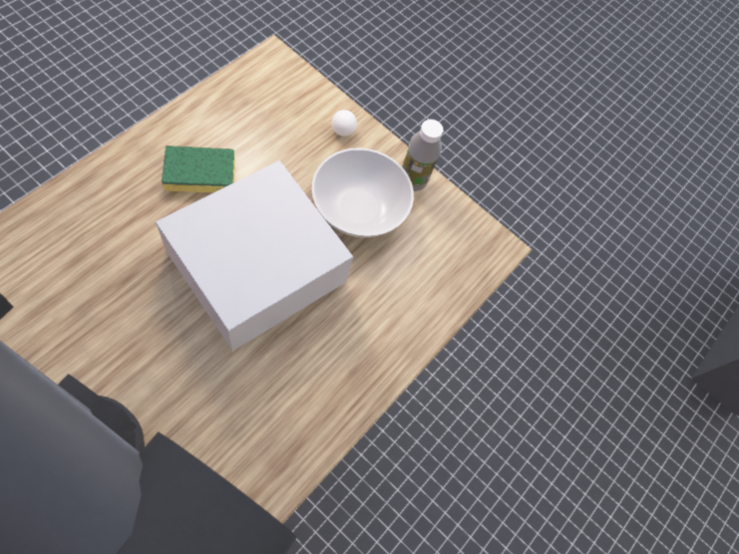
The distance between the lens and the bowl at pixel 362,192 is 0.93 m.
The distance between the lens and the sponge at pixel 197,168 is 0.88 m.
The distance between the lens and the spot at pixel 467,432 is 1.71 m.
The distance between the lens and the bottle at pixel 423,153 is 0.87 m.
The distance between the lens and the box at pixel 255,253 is 0.77 m.
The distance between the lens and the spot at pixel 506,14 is 2.44 m.
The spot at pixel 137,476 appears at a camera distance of 0.29 m.
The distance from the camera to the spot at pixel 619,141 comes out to 2.25 m.
